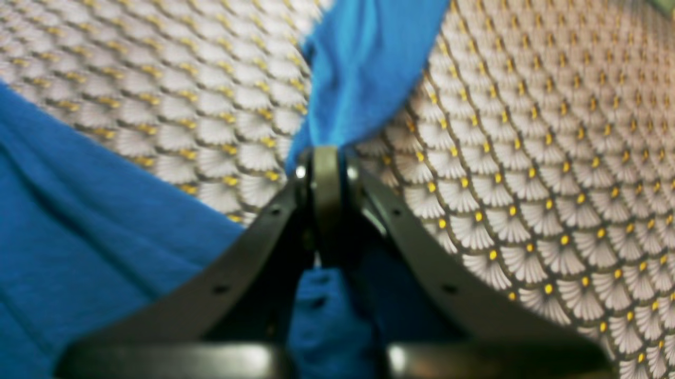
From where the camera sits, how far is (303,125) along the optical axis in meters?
0.213

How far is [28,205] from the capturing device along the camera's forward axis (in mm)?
174

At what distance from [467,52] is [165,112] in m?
0.259

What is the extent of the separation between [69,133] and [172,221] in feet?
0.338

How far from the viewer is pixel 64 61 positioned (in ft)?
0.723

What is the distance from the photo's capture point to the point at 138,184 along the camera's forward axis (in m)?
0.184

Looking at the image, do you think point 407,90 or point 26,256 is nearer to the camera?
point 26,256

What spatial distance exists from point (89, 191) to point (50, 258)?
0.139 feet

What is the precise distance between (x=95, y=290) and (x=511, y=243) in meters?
0.255

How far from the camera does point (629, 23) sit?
0.308m

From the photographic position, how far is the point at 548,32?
11.26 inches

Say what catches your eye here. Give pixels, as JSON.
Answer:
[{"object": "blue fabric", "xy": [363, 63]}]

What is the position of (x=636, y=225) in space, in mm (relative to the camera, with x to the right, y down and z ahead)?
(218, 26, 207)

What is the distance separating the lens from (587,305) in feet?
0.593

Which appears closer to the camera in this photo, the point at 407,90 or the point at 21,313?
the point at 21,313

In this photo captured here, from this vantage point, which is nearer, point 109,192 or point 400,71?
point 109,192

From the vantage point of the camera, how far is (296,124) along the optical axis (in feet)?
0.709

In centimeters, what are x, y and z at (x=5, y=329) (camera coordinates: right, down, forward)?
(-17.2, 7.3, 14.5)
